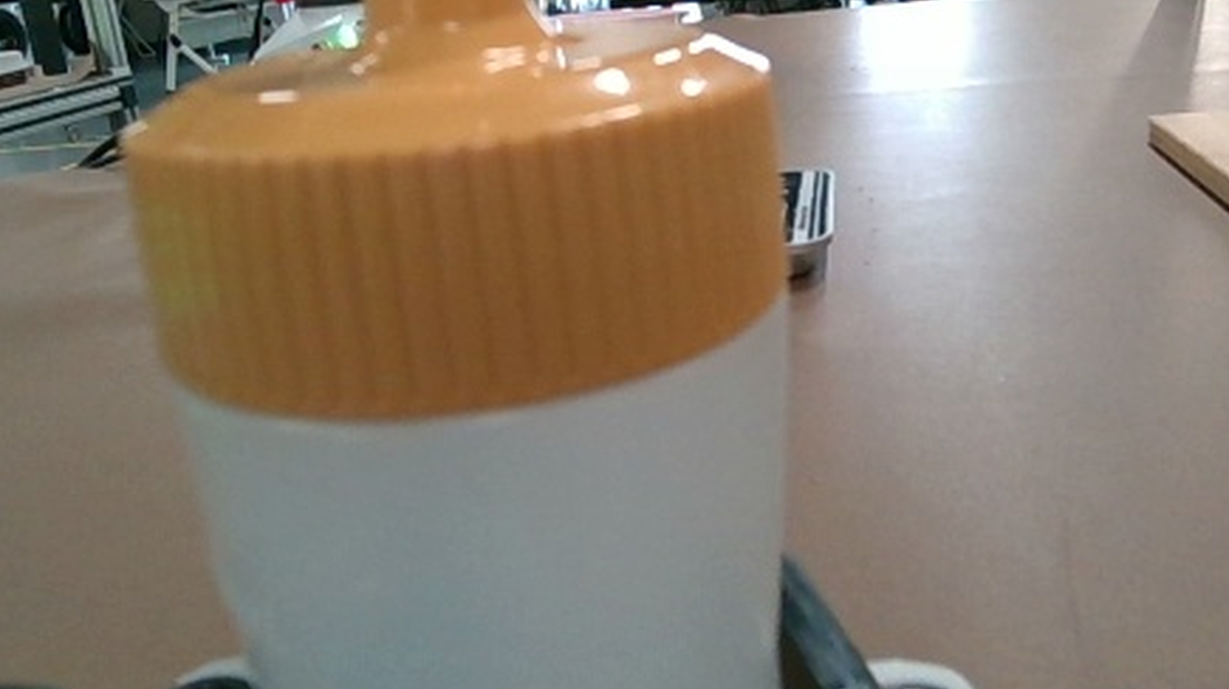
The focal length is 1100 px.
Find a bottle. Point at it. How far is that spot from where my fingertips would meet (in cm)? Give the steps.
Where the fingertips would meet: pixel (604, 603), depth ≈ 16.4 cm
Bottle: pixel (464, 255), depth ≈ 7.9 cm
Ahead = object depth - fingertip depth = 7.9 - 16.4 = -8.5 cm
Right of the fingertips ≈ -0.4 cm
Down from the fingertips ≈ -5.6 cm
Straight-line distance = √(ahead² + right² + down²) = √((-8.5)² + (-0.4)² + (-5.6)²) = 10.2 cm
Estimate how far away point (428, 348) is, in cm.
8.0
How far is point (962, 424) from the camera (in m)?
0.36
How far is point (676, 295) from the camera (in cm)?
8.7
